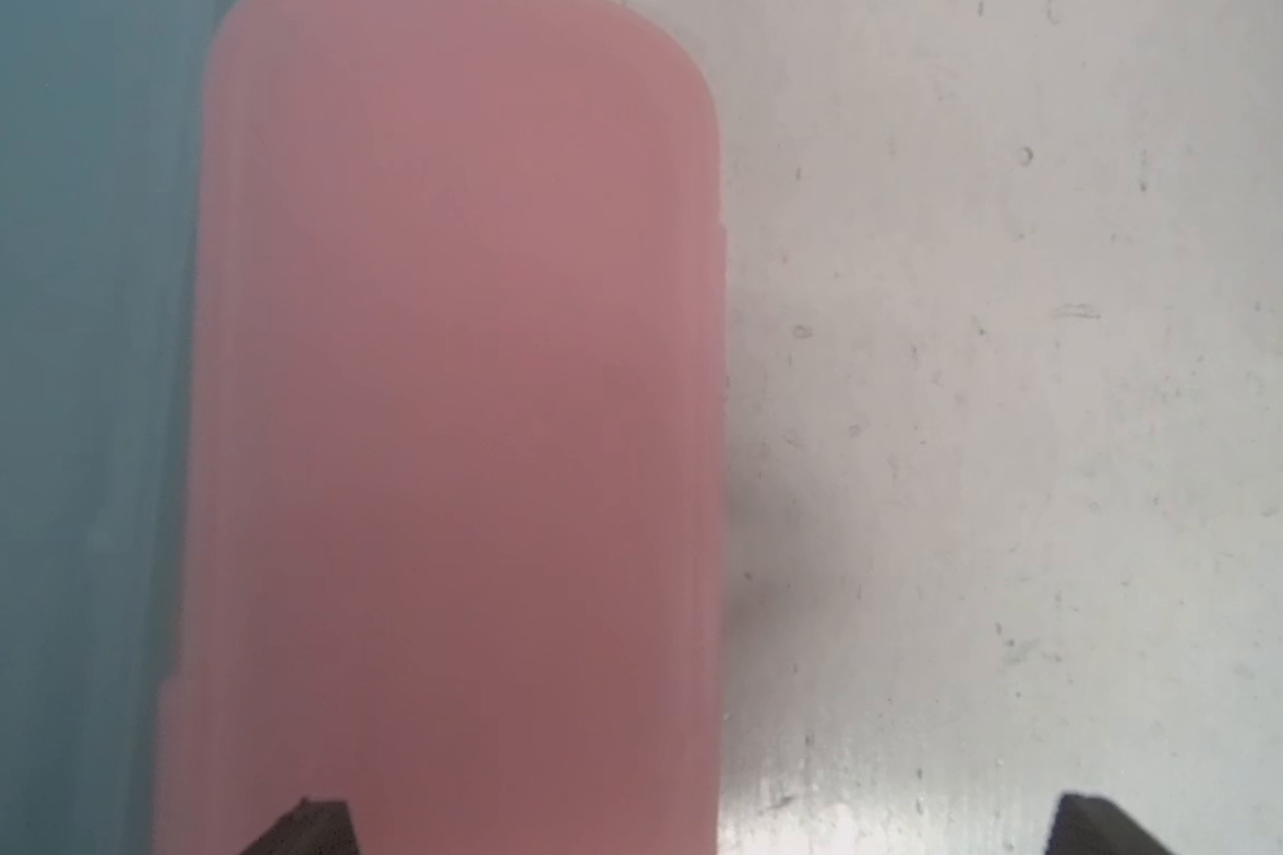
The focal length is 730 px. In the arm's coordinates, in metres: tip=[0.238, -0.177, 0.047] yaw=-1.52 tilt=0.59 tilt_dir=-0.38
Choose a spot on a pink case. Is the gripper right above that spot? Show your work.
Pink case: pixel (454, 582)
Spot straight below the gripper: (618, 729)
Error right in the picture ≈ -0.028 m
Error up in the picture ≈ 0.023 m
Picture right, in the arm's axes = (cos(yaw), sin(yaw)) = (cos(-1.52), sin(-1.52)) = (0.051, -0.999)
Picture up, in the arm's axes = (-sin(yaw), cos(yaw)) = (0.999, 0.051)
Move = error right × picture right + error up × picture up = -0.028 × (0.051, -0.999) + 0.023 × (0.999, 0.051) = (0.022, 0.029) m
Target = tip + move = (0.238, -0.177) + (0.022, 0.029) = (0.260, -0.148) m
Length of the move = √(0.022² + 0.029²) = 0.036 m
Lined up (within 0.02 m)? 0.036 ≥ 0.02, so no
